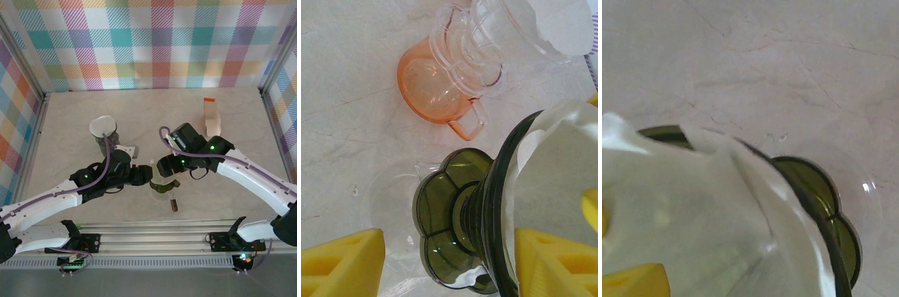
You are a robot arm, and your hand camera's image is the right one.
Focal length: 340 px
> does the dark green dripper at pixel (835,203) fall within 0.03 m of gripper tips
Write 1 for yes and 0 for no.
0
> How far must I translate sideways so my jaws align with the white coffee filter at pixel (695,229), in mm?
38 mm left
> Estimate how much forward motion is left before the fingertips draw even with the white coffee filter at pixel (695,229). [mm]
31 mm
